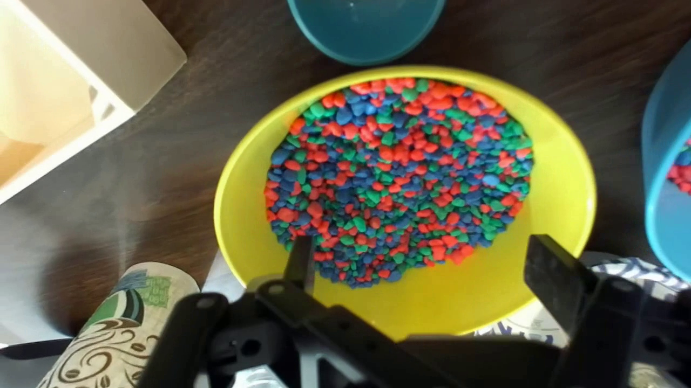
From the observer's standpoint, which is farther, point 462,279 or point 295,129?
point 462,279

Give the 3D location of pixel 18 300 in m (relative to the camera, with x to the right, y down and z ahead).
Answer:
(-0.293, 0.093, 0.352)

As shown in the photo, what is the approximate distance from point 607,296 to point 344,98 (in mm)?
120

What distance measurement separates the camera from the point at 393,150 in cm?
19.2

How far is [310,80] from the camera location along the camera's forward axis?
208 mm

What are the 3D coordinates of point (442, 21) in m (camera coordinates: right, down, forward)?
(0.044, -0.083, 0.187)

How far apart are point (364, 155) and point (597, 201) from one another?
162 mm

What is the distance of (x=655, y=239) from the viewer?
182 mm

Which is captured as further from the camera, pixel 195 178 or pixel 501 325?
pixel 501 325

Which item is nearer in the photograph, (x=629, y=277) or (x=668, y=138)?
(x=668, y=138)

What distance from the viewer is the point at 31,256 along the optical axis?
0.311 m

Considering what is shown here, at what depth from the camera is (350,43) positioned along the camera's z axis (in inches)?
6.56

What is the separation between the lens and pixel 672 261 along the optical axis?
0.191 m

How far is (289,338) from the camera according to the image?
103mm

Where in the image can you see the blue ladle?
(370, 32)

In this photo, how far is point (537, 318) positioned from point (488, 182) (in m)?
0.176

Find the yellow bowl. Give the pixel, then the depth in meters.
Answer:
(465,296), 0.243 meters

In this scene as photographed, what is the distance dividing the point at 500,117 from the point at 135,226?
0.252 metres

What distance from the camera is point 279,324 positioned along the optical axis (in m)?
0.105
